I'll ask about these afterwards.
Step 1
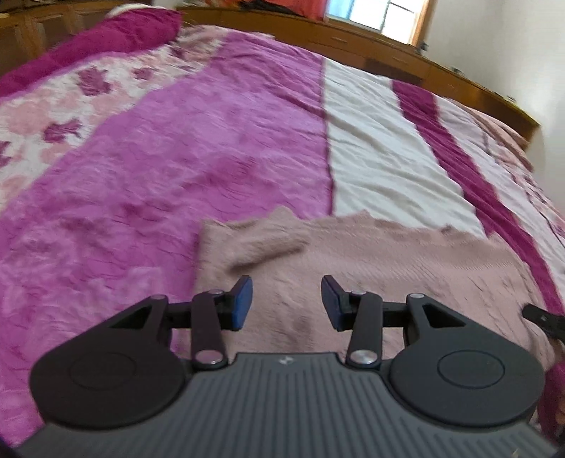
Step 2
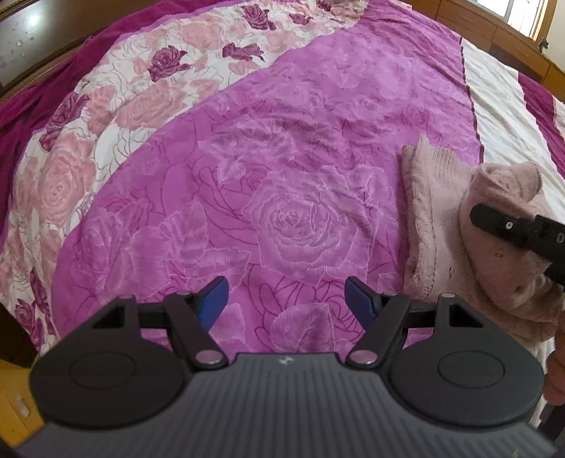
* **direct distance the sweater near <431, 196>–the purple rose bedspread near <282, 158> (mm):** 163
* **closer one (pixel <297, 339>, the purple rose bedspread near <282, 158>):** pixel <297, 339>
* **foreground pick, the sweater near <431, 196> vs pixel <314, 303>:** pixel <314, 303>
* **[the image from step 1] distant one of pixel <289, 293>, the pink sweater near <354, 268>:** pink sweater near <354, 268>
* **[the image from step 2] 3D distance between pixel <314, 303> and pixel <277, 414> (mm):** 153
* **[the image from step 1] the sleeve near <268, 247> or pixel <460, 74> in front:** sleeve near <268, 247>
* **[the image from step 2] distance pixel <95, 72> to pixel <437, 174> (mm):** 522
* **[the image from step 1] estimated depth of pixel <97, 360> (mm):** 50
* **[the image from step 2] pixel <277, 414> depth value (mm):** 43
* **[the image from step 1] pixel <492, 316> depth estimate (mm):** 214
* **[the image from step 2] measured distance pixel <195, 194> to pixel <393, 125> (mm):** 284
